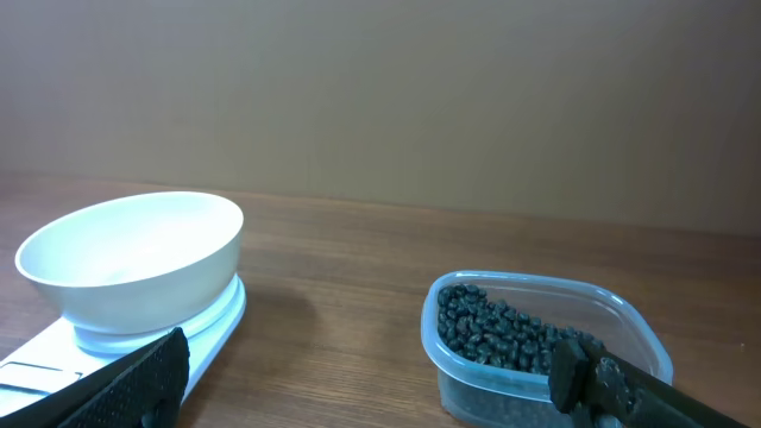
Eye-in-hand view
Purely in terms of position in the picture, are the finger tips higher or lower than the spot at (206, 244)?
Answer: Lower.
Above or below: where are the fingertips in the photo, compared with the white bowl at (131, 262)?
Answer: Below.
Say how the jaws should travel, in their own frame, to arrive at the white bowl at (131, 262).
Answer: Left 25 cm, down 13 cm, forward 25 cm.
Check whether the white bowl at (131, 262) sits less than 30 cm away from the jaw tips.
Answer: No.
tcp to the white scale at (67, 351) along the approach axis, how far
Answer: Approximately 16 cm.
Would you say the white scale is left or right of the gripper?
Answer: Left.
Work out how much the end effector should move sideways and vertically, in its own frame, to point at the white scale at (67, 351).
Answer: Left 25 cm, down 16 cm.
